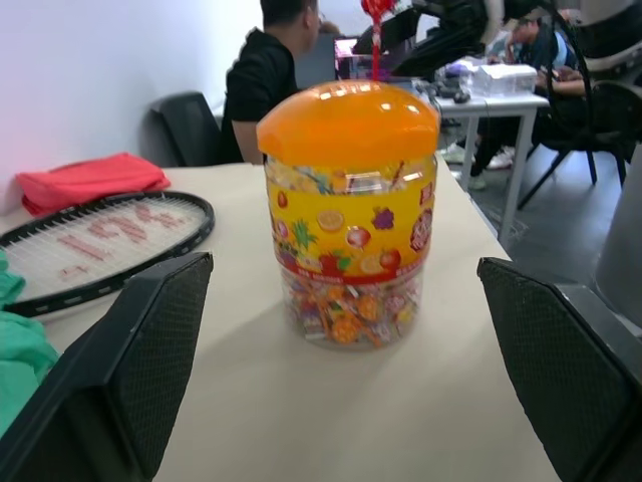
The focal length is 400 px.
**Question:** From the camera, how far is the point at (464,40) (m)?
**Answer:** 0.306 m

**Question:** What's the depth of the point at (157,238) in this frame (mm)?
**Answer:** 541 mm

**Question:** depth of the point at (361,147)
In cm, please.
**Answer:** 25.1 cm

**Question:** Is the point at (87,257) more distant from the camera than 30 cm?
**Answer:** Yep

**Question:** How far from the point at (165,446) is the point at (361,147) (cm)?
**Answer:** 21.1 cm

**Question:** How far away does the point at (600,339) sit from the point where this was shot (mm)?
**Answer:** 62 mm

